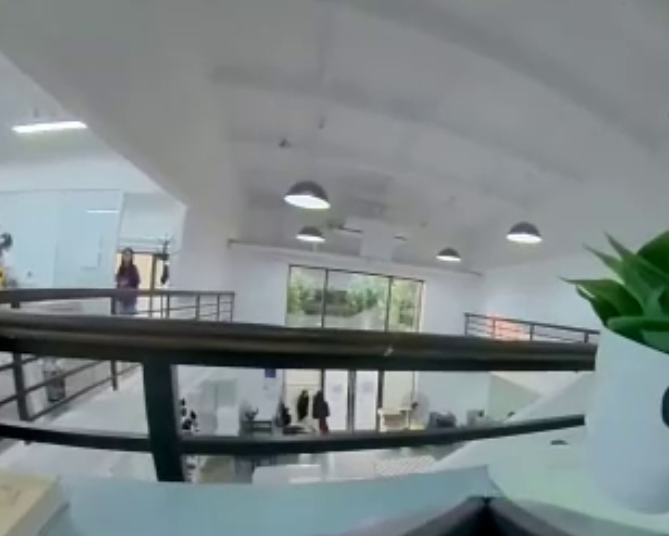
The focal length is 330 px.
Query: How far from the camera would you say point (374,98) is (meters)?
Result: 4.04 meters.
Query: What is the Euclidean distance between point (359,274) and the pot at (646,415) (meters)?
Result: 6.91 meters.
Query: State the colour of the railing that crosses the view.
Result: The railing is dark brown or black.
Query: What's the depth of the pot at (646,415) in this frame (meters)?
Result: 0.10 meters.
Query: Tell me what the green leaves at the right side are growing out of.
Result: The green leaves are in a white pot.
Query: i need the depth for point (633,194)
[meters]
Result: 3.32 meters.
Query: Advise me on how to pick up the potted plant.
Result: Grip it gently around the sides of the pot and keep it upright, without squeezing the leaves.
